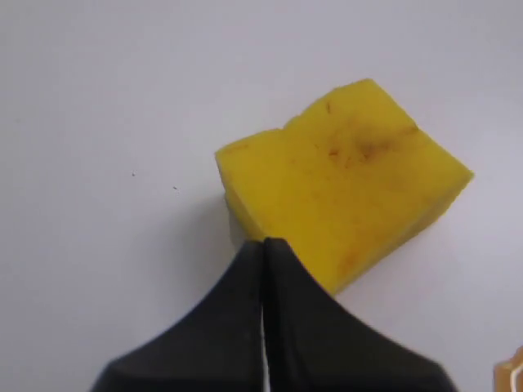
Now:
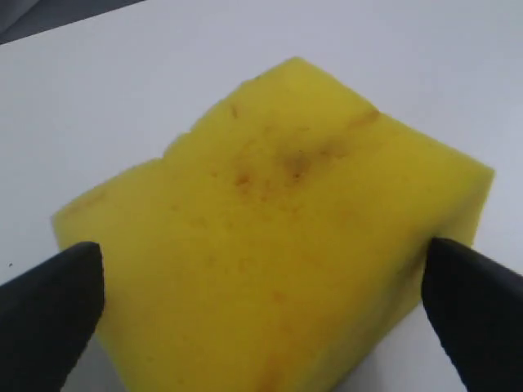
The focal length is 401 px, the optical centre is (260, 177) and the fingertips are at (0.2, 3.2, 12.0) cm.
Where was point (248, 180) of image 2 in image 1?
[337, 154]
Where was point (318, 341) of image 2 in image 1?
[375, 243]
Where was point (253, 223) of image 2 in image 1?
[340, 179]
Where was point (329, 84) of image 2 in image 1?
[390, 103]
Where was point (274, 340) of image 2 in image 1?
[352, 240]
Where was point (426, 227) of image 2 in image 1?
[435, 198]
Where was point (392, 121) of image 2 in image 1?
[425, 135]
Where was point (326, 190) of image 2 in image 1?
[384, 168]
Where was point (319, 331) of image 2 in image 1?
[375, 238]
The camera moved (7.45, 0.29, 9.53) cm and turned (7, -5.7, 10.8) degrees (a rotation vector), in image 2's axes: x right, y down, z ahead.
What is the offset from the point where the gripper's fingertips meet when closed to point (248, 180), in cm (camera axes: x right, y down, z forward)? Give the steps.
Match in image 1: (337, 154)
Lens distortion: small
With the camera's turn undone = (337, 154) rotated by (-7, 5.7, -10.8) degrees = (378, 185)
Disparity in x = 378 - 248 = 130 px
Pixels from centre = 378 - 260 = 118 px
Depth = (focal length * move right - pixels from centre * move ahead) / disparity = (401 * 7.45 - 118 * 9.53) / 130 = (2987.45 - 1124.54) / 130 = 1862.91 / 130 = 14.3 cm
Right of the camera = (x - centre x) * depth / focal length = (248 - 260) * 14.3 / 401 = -0.4 cm
Down from the camera = (y - centre y) * depth / focal length = (180 - 177) * 14.3 / 401 = 0.1 cm
From the fingertips = (right, down, depth) - fingertips = (-0.4, 0.1, 14.3) - (0.2, 3.2, 12.0) = (-0.6, -3.1, 2.3) cm
Between the fingers? no
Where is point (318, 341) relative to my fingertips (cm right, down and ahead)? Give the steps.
Match in image 1: (375, 243)
Lens distortion: small
With the camera's turn undone = (375, 243) rotated by (-7, 5.7, -10.8) degrees = (439, 269)
Disparity in x = 439 - 318 = 121 px
Pixels from centre = 439 - 260 = 179 px
Depth = (focal length * move right - pixels from centre * move ahead) / disparity = (401 * 7.45 - 179 * 9.53) / 121 = (2987.45 - 1705.87) / 121 = 1281.58 / 121 = 10.6 cm
Right of the camera = (x - centre x) * depth / focal length = (318 - 260) * 10.6 / 401 = 1.5 cm
Down from the camera = (y - centre y) * depth / focal length = (341 - 177) * 10.6 / 401 = 4.3 cm
From the fingertips = (right, down, depth) - fingertips = (1.5, 4.3, 10.6) - (0.2, 3.2, 12.0) = (1.3, 1.1, -1.4) cm
Between the fingers? yes
